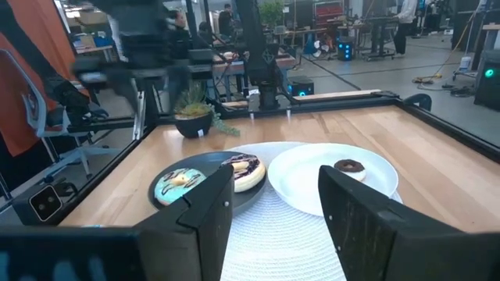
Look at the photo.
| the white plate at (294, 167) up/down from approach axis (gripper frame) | 0.15 m down. |
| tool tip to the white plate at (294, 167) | 0.36 m. |
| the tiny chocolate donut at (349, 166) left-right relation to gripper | Right. |
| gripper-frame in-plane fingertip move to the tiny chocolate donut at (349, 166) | 0.15 m to the right, then 0.13 m down. |
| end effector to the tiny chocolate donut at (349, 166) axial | 0.27 m. |
